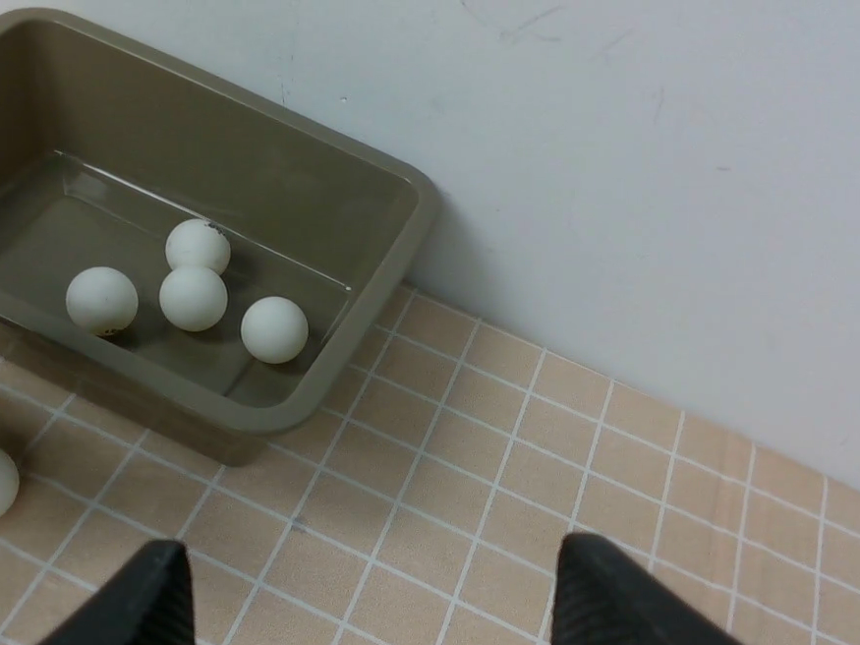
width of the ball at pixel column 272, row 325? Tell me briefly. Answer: The ball at pixel column 272, row 325 is roughly 0.040 m across.
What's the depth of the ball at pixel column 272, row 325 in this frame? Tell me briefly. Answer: The ball at pixel column 272, row 325 sits 0.525 m from the camera.
